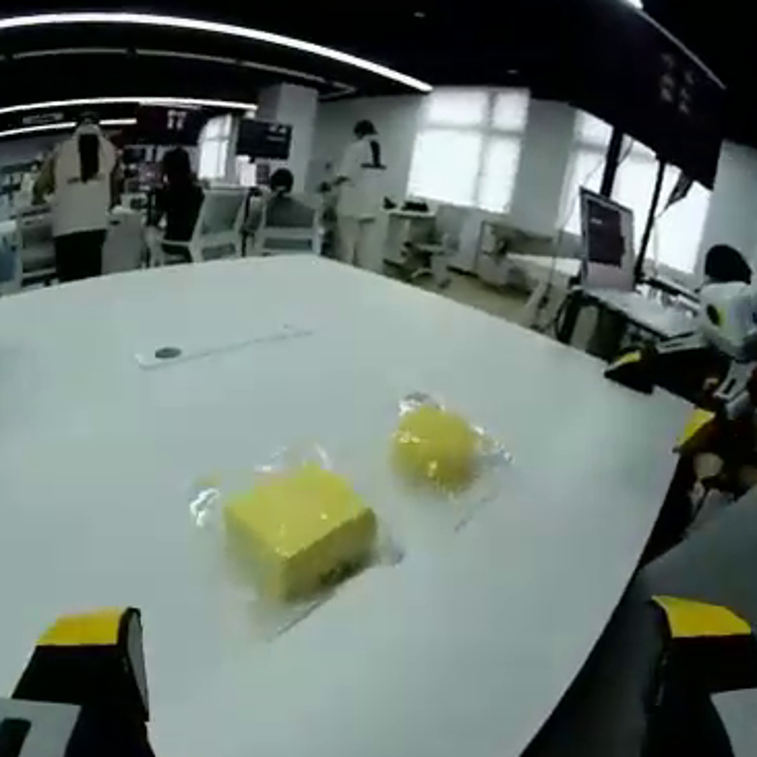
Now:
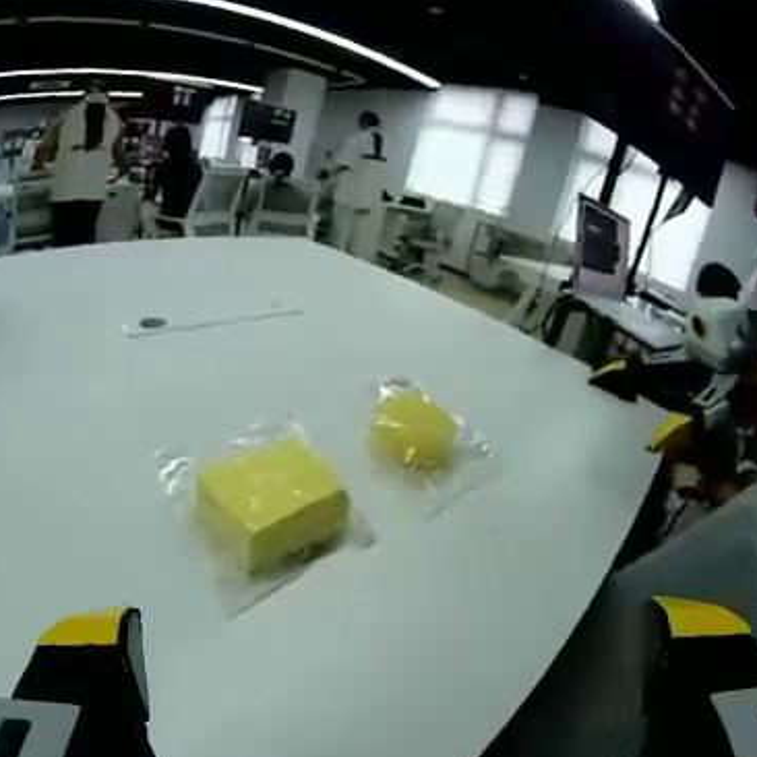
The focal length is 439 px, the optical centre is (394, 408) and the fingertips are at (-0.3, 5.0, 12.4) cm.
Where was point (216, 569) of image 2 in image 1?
[249, 597]
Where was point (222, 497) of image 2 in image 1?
[251, 525]
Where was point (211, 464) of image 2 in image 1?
[238, 493]
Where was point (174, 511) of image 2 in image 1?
[205, 542]
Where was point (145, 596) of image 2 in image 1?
[173, 623]
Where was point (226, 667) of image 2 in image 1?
[263, 690]
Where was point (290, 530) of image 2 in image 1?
[320, 553]
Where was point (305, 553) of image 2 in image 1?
[335, 574]
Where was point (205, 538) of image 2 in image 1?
[237, 567]
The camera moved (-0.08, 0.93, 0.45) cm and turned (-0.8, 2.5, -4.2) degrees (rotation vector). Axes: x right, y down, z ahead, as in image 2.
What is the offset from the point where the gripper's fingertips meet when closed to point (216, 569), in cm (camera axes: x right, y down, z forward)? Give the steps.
In image 1: (249, 597)
Lens distortion: too large to triangulate
Depth ≈ 24.8 cm
Right of the camera ≈ -11.3 cm
Down from the camera ≈ 10.2 cm
From the fingertips = (right, down, depth) − fingertips = (-11.3, 10.2, 24.8) − (-0.3, 5.0, 12.4) = (-11.0, 5.2, 12.4) cm
Would closing now pinch that exact spot? no
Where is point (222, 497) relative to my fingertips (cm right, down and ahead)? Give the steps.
In image 1: (251, 525)
Lens distortion: too large to triangulate
Depth ≈ 25.4 cm
Right of the camera ≈ -10.7 cm
Down from the camera ≈ 5.5 cm
From the fingertips = (right, down, depth) − fingertips = (-10.7, 5.5, 25.4) − (-0.3, 5.0, 12.4) = (-10.4, 0.5, 13.0) cm
Would closing now pinch that exact spot? no
